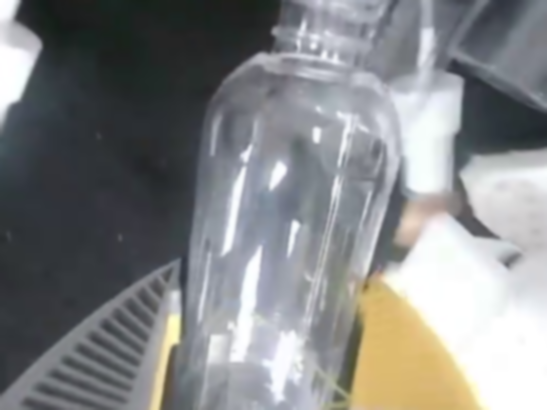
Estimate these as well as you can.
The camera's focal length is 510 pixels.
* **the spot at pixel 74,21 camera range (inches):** 6.0
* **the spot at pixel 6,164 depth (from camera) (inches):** 6.7
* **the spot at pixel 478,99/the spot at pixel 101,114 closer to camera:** spot at pixel 101,114
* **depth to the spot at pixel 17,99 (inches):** 6.2
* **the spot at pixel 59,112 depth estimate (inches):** 6.5
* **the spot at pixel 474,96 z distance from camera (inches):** 7.7
